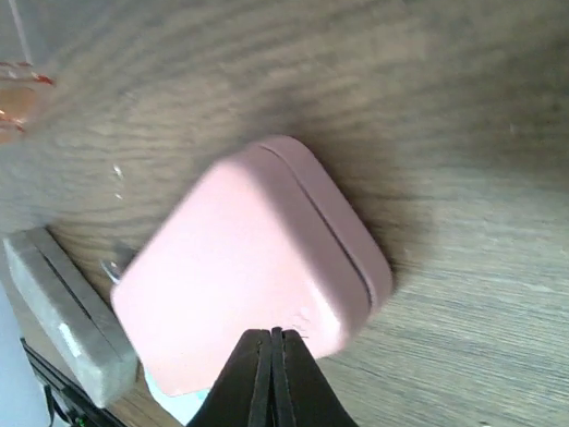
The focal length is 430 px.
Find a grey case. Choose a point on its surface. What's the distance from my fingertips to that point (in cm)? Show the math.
Where the fingertips would meet: at (270, 355), depth ~ 9.5 cm
Grey case: at (75, 318), depth ~ 32.3 cm
Forward = object depth - fingertip depth = 32.3 - 9.5 = 22.8 cm
Right of the fingertips ~ -14.5 cm
Down from the fingertips ~ 5.5 cm
Total distance = sqrt(forward**2 + right**2 + down**2) = sqrt(22.8**2 + (-14.5)**2 + 5.5**2) = 27.6 cm
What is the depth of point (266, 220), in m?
0.124
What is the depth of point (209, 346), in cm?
17.1
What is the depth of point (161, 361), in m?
0.214
